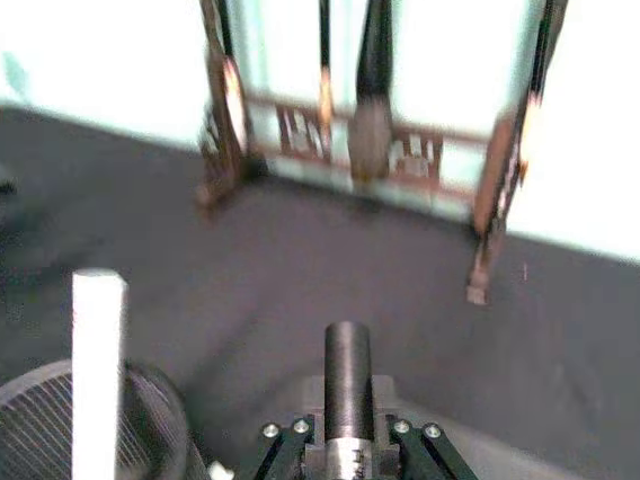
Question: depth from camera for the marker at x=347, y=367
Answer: 15.4 cm

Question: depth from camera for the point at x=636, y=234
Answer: 33.8 cm

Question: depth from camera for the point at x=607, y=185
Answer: 32.9 cm

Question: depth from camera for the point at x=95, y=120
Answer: 61.3 cm

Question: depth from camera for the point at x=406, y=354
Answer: 28.9 cm

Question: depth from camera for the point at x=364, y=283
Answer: 34.4 cm

